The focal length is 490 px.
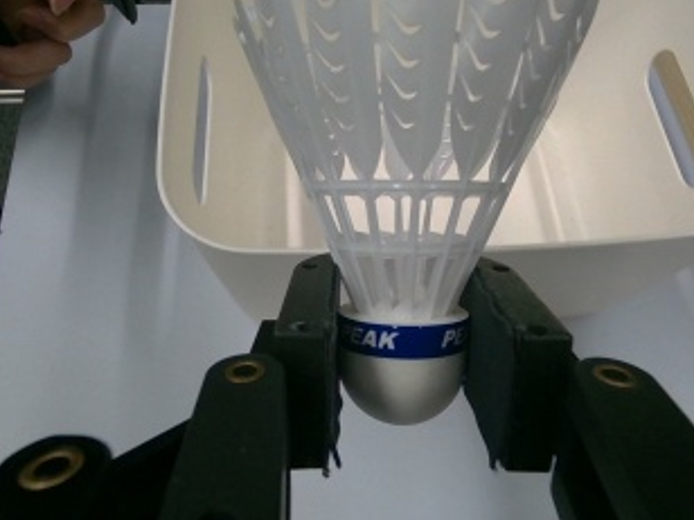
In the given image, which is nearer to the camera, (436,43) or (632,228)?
(436,43)

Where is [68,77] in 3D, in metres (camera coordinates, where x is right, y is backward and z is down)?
(-0.214, -0.374, -0.140)

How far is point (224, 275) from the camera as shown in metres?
0.201

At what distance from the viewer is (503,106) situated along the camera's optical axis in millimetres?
70

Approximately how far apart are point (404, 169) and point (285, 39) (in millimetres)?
25

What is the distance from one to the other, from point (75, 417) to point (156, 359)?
55mm

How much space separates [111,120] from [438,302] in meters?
0.355

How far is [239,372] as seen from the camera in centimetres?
7.0

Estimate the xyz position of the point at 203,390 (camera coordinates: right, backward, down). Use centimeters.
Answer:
(-1.9, -6.5, 1.7)

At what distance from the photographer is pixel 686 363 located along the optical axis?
1.029ft

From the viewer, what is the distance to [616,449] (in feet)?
0.175

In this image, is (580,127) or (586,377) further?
(580,127)

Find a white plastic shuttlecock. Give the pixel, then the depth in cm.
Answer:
[404,212], 7.8 cm

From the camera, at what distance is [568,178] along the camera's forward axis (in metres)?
0.348

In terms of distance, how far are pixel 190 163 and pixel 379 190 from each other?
6.37 inches

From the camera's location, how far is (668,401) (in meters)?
0.062

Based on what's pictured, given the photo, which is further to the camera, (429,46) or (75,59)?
(75,59)

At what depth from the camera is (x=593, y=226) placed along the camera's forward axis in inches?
12.89
